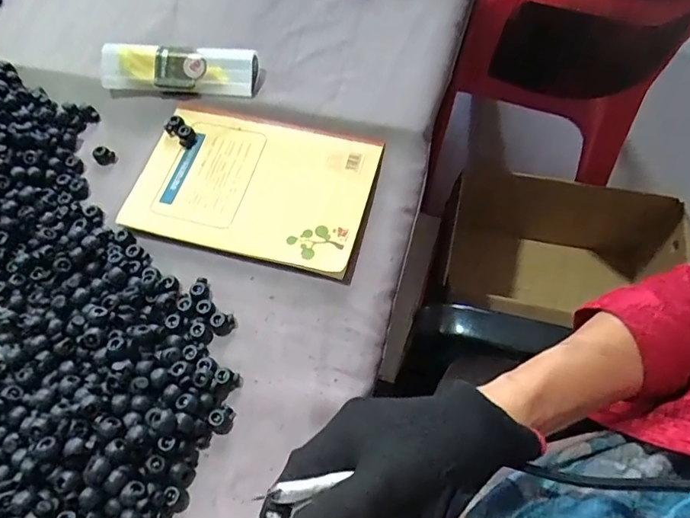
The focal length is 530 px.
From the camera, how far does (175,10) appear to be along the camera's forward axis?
0.58 m

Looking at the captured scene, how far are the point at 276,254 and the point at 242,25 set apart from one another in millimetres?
279

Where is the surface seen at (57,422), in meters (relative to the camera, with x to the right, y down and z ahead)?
(-0.194, 0.110, 0.353)

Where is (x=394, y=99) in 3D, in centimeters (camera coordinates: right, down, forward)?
(4.7, -15.2, 50.3)

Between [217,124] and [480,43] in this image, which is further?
[480,43]

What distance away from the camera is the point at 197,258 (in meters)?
0.45

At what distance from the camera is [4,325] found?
41.9cm

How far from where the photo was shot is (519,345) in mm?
430

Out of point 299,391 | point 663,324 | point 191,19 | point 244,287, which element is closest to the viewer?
point 663,324

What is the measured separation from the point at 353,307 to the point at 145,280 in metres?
0.17

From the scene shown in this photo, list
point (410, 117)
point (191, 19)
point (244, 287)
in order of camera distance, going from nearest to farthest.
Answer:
point (244, 287) → point (410, 117) → point (191, 19)

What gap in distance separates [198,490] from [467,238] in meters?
0.77

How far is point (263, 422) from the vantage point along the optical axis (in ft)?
1.25

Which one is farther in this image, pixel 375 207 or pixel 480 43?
pixel 480 43

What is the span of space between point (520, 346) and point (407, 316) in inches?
15.39

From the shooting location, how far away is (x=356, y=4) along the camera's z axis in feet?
1.86

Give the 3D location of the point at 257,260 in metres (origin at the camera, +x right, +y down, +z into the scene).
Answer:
(-0.074, 0.001, 0.444)

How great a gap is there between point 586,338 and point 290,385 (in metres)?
0.21

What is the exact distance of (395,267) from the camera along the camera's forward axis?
44.2cm

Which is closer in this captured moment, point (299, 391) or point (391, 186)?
point (299, 391)

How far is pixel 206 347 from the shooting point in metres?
0.41

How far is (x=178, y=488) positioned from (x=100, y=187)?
0.945 feet

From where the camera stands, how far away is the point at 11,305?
0.43 meters
